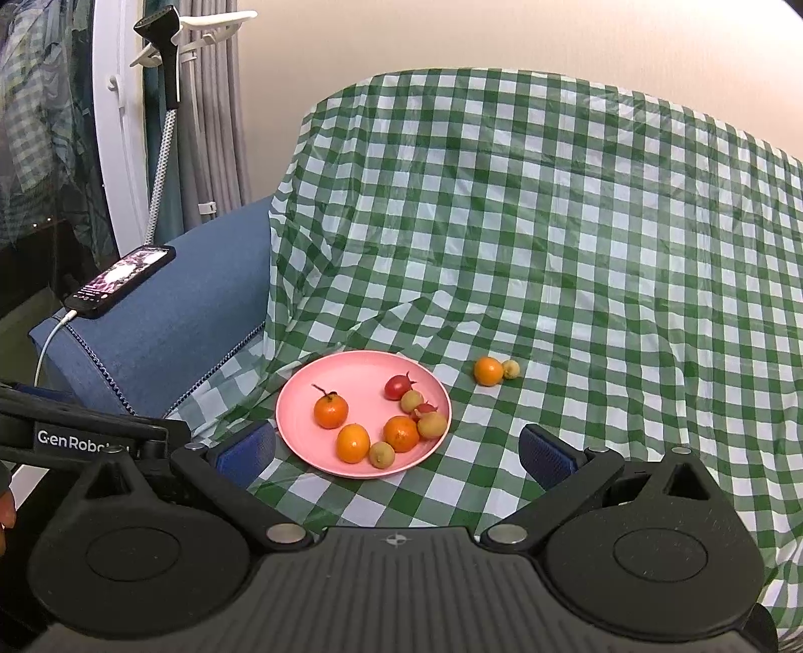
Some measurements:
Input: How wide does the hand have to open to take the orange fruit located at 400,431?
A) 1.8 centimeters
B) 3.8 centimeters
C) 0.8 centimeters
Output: B
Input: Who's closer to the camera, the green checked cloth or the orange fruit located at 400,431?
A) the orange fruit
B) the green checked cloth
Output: A
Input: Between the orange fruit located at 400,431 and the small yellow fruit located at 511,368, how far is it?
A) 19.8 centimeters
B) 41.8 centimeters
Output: A
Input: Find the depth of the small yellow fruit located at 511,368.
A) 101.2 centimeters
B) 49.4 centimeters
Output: B
